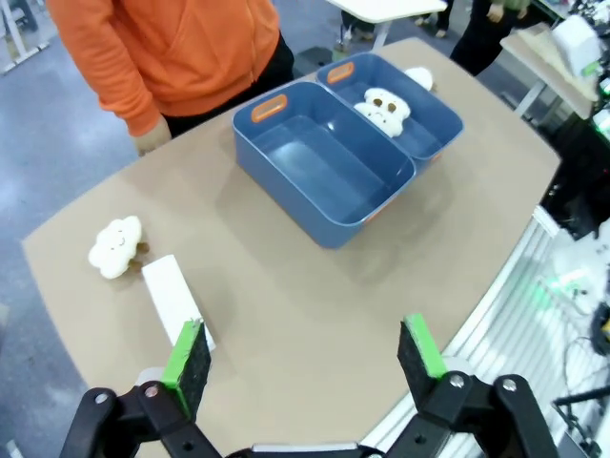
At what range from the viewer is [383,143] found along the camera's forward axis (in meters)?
0.576

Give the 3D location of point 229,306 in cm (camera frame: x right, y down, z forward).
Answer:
(-11.1, 10.6, 49.2)

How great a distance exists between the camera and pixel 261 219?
56.4cm

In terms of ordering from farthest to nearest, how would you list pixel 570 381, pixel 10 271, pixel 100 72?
pixel 10 271
pixel 570 381
pixel 100 72

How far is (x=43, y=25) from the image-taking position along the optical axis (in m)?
2.232

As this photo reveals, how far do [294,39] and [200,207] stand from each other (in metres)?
2.199

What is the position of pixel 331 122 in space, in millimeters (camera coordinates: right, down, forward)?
(51, -215, 643)

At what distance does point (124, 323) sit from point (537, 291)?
0.934 m

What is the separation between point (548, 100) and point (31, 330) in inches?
165.79

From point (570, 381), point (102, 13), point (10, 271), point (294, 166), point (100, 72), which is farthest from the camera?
point (10, 271)

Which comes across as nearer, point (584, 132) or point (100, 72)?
point (100, 72)

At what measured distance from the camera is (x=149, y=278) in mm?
420

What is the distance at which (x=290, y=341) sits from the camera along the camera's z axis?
1.583 ft

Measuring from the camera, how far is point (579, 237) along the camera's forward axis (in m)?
1.805

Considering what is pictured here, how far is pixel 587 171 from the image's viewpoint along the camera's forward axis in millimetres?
1463

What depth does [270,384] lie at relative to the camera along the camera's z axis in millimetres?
450

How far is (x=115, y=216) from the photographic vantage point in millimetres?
525

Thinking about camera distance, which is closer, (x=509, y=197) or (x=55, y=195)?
(x=509, y=197)

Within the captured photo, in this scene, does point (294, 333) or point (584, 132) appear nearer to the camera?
point (294, 333)

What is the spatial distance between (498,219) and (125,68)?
769 mm

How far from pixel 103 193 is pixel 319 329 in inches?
17.21

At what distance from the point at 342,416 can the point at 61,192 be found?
1777mm

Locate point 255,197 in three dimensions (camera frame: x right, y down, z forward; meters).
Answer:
(-0.083, -0.063, 0.582)
